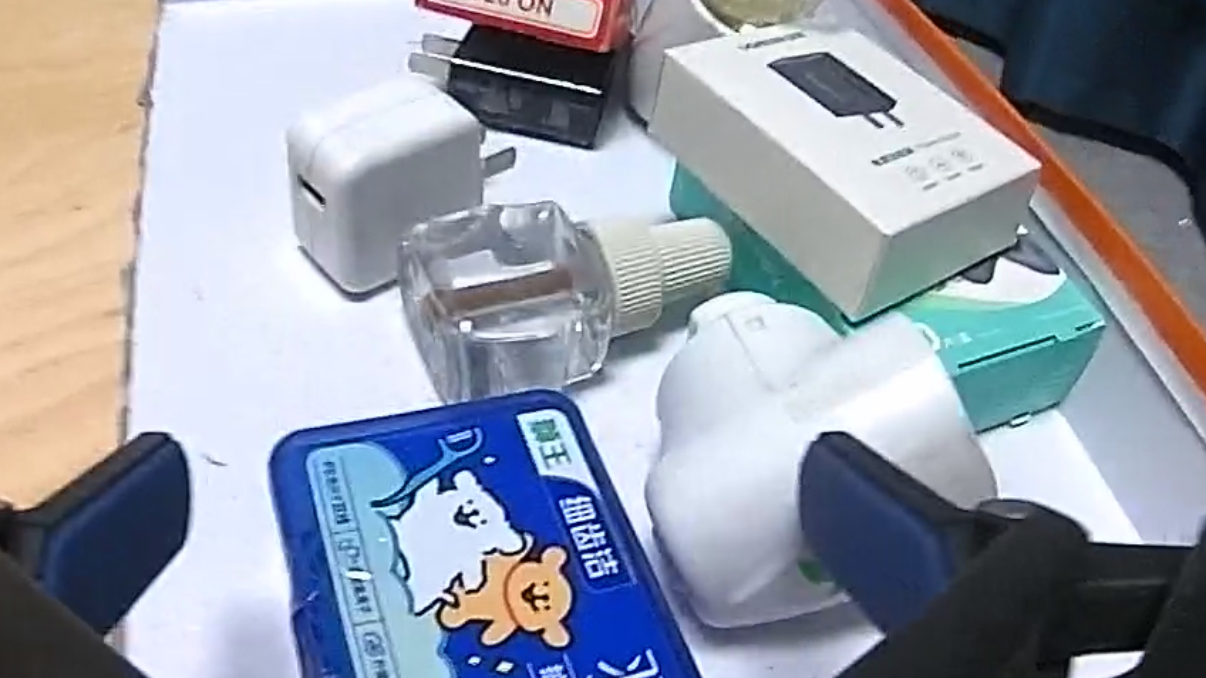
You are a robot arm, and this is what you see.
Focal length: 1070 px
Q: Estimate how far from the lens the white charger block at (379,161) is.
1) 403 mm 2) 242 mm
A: 2
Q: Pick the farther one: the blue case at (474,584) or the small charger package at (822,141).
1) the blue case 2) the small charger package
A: 2
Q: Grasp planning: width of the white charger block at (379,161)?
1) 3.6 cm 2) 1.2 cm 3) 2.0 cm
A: 1
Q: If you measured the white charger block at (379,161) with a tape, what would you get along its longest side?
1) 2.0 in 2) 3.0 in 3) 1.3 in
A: 1
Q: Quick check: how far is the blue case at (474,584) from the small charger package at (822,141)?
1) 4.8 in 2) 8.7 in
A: 1
